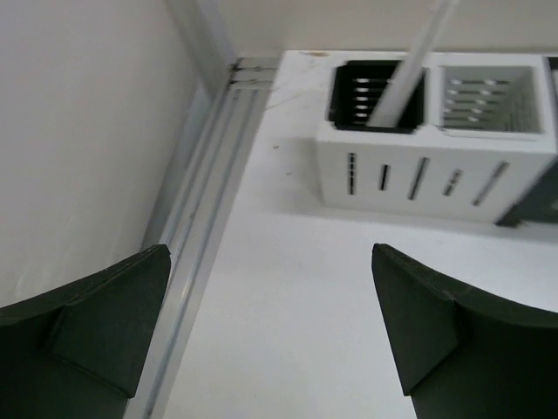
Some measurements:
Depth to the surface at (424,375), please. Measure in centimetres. It's 9.7 centimetres away.
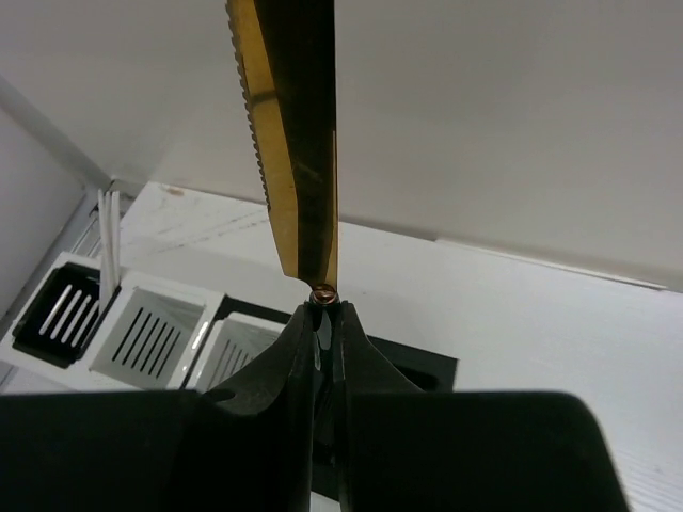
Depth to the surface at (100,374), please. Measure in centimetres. It's 32.8 centimetres away.
